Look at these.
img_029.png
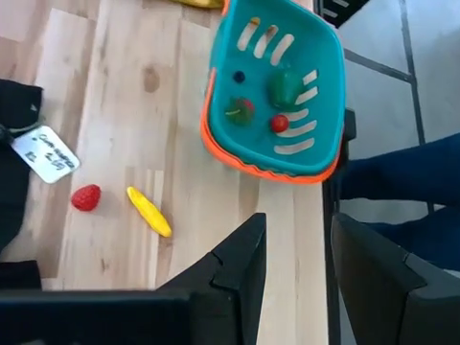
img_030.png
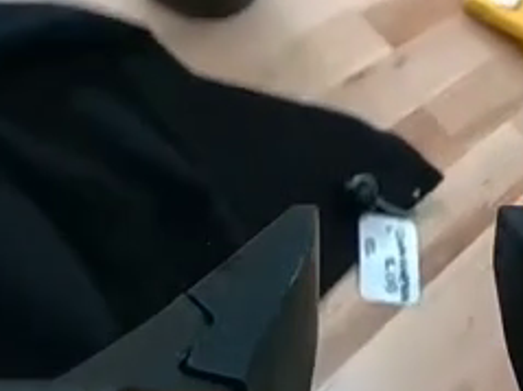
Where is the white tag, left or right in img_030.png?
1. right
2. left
1
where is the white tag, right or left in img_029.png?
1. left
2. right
1
